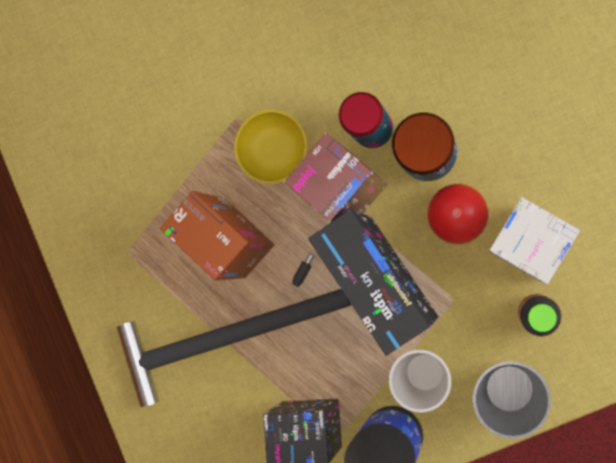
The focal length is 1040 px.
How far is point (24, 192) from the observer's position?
1419mm

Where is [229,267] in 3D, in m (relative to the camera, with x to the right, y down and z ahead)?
(-0.092, 0.042, 1.219)

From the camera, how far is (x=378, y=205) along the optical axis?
133.6 centimetres

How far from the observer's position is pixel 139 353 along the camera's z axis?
1360mm

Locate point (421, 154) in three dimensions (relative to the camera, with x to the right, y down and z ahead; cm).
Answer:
(13.3, -9.0, 121.9)

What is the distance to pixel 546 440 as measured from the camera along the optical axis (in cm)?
213.8

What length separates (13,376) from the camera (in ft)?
4.797

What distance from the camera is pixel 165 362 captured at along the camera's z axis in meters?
1.354

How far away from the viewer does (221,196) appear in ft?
4.496

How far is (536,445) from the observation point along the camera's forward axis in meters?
2.141

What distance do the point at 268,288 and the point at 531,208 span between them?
1.281 ft

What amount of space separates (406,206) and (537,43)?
0.862 ft

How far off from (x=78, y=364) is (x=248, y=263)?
0.516 metres

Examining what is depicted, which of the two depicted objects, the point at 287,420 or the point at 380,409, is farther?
the point at 380,409

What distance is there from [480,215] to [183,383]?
0.447 meters

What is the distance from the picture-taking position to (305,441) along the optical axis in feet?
4.016

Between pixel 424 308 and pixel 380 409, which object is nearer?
pixel 424 308

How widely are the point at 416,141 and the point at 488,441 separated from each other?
1.279 ft

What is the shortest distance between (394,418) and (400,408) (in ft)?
0.277

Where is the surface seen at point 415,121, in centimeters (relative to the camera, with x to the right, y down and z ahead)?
(12.7, -12.9, 122.1)
